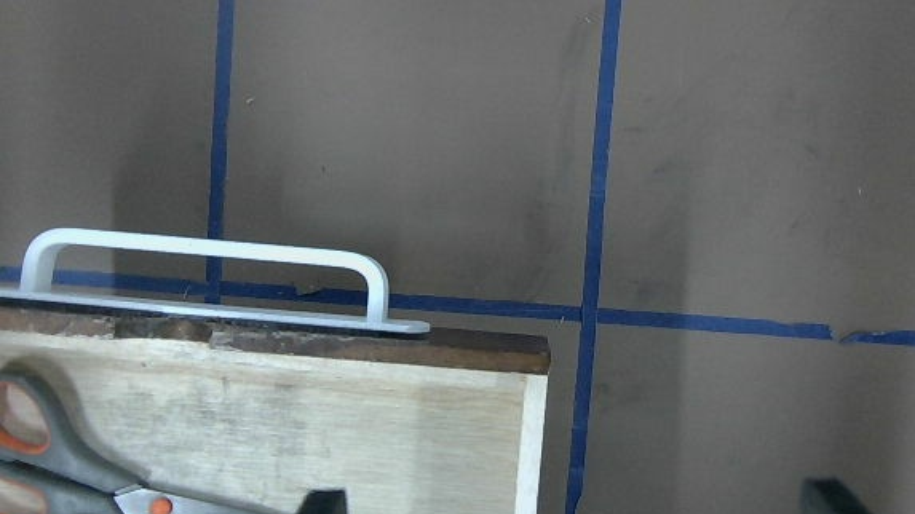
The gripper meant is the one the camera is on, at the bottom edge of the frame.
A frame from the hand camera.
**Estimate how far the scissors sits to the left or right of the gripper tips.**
left: 237 millimetres

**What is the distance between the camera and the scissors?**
approximately 359 millimetres

